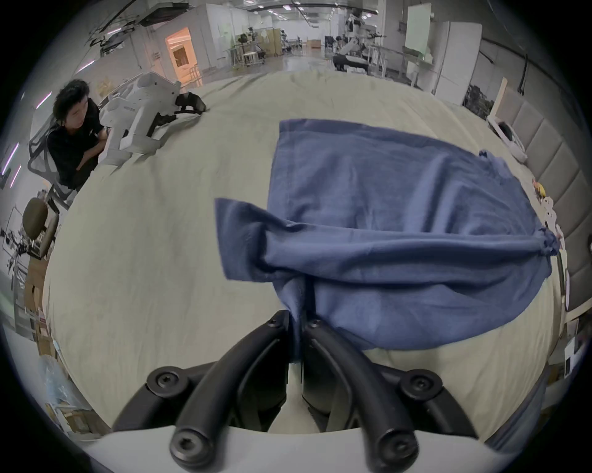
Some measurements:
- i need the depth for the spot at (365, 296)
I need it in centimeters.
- approx. 13.1 cm
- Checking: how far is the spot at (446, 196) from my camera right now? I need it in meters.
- approx. 0.161 m
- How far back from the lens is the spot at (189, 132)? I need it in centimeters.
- approx. 28.8 cm
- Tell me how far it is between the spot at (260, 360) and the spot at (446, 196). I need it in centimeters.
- approx. 24.9 cm
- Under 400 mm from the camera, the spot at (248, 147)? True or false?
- true
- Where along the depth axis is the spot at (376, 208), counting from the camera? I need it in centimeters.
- approx. 16.5 cm
